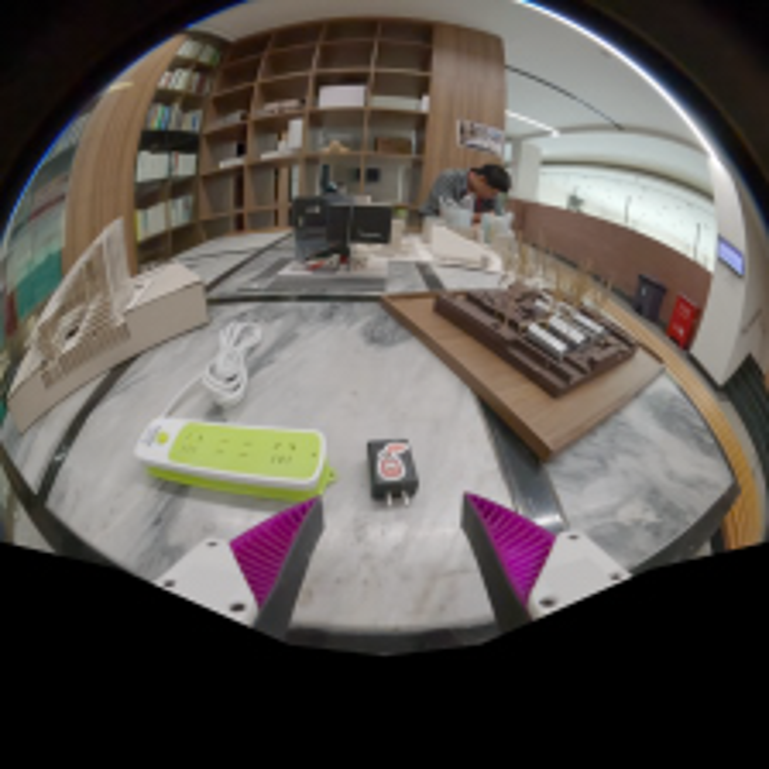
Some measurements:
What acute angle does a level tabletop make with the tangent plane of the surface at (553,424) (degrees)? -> 1°
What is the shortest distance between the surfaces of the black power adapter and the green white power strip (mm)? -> 31mm
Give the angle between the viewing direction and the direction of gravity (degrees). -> 53°
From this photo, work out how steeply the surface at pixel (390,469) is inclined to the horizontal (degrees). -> 2°
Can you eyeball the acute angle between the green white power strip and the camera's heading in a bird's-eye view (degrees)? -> 86°
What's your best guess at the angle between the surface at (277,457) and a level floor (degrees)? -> 0°
